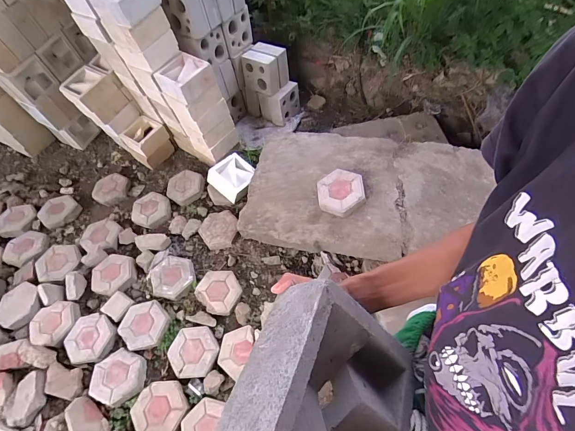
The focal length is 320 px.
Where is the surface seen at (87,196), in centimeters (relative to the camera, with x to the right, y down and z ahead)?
(-115.7, -11.1, 185.0)

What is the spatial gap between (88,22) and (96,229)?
37.12 inches

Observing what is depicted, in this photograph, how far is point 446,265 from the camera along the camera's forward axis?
0.436m

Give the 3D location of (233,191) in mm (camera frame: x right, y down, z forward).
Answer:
(-277, -124, 1633)

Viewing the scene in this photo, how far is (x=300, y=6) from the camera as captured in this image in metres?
2.054

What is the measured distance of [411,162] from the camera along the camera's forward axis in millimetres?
1419

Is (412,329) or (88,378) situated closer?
(412,329)

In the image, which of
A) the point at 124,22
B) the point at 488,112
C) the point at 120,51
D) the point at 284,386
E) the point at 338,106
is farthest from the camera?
the point at 338,106

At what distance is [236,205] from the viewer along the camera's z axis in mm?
1715

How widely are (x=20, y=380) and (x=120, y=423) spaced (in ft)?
1.571

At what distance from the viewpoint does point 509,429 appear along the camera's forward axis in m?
0.256

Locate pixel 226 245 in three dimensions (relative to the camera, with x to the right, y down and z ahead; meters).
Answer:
(-0.305, 0.153, 1.597)

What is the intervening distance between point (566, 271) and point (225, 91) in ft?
6.028

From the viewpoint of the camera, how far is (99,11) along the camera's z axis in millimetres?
1214

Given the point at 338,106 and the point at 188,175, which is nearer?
the point at 188,175

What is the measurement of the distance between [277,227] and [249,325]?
0.442 meters

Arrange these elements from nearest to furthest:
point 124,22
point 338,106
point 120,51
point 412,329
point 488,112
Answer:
point 412,329 → point 124,22 → point 120,51 → point 488,112 → point 338,106

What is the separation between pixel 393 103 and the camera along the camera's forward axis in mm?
1827

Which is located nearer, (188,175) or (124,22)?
(124,22)

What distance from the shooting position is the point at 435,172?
54.29 inches

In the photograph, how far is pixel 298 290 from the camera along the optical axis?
416mm

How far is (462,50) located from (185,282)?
5.542ft

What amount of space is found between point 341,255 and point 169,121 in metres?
1.159
